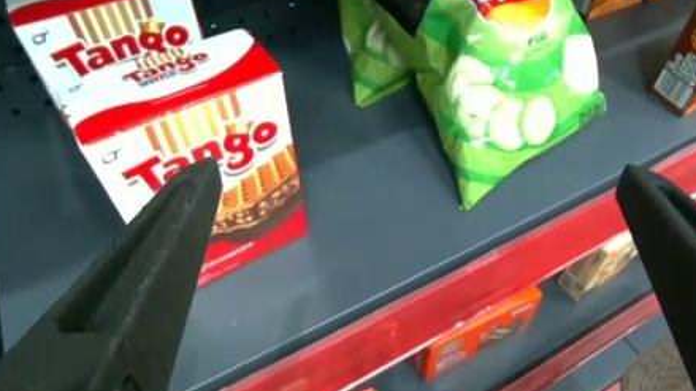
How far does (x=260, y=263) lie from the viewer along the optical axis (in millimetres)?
353

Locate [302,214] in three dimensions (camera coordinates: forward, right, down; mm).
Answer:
(352, -30, 13)

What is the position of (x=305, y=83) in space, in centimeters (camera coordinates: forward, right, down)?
(46.5, -3.8, -10.1)

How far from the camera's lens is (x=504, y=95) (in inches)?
13.55

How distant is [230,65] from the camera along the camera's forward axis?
27.0 centimetres

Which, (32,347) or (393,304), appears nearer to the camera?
(32,347)

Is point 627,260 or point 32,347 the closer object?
point 32,347

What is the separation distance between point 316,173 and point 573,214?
0.197 m

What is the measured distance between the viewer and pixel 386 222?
0.372m

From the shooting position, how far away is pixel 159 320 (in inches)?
3.61

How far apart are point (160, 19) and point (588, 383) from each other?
1129 mm

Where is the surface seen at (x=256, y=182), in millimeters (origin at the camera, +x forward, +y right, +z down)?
(305, -53, -8)

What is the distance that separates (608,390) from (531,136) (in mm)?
988

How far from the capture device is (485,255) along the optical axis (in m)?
0.351

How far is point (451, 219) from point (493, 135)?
0.068m

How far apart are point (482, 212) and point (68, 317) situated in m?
0.326

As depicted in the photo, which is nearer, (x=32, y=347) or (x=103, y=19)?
(x=32, y=347)

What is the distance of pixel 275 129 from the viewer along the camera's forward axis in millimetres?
290

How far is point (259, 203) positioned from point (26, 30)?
0.160 metres

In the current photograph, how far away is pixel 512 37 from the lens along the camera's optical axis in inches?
13.31

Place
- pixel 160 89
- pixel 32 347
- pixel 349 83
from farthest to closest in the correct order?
pixel 349 83
pixel 160 89
pixel 32 347

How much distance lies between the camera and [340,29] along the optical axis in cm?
51.8

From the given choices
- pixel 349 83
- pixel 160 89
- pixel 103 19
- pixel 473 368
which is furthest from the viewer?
pixel 473 368
